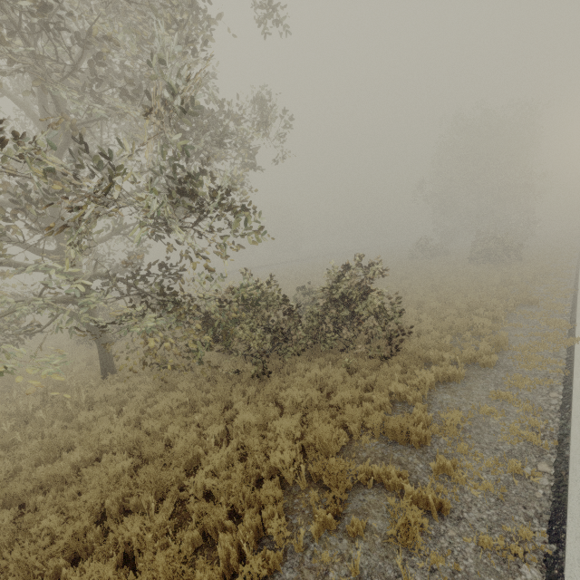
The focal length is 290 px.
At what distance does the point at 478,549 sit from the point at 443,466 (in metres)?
1.36

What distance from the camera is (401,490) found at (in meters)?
5.16

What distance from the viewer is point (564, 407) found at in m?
6.77

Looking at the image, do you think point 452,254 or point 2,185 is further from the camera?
point 452,254

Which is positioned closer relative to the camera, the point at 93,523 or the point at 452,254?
the point at 93,523

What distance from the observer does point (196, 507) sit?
17.3 ft

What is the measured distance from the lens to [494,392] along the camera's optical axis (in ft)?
25.1

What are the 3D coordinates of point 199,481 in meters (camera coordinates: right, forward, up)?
(-1.69, 5.43, -3.59)

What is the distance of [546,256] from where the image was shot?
29000 mm

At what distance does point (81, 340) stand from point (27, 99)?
35.7 ft

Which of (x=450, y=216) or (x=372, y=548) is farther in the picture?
(x=450, y=216)

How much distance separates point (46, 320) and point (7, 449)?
19.3 metres

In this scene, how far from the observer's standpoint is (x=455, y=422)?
629 centimetres

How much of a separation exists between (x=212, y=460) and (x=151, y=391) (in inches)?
172

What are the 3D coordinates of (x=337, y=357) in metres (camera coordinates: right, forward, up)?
(1.80, 10.97, -2.55)

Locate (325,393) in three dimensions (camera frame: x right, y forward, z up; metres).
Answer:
(1.07, 8.68, -3.11)

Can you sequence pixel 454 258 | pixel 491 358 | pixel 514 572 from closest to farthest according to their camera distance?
pixel 514 572
pixel 491 358
pixel 454 258

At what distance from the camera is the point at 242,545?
4395mm

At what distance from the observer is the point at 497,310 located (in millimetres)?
13922

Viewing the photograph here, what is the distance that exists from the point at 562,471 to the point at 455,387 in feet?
10.3

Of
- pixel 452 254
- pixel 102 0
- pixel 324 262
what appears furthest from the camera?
pixel 324 262

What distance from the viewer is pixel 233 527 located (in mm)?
4742
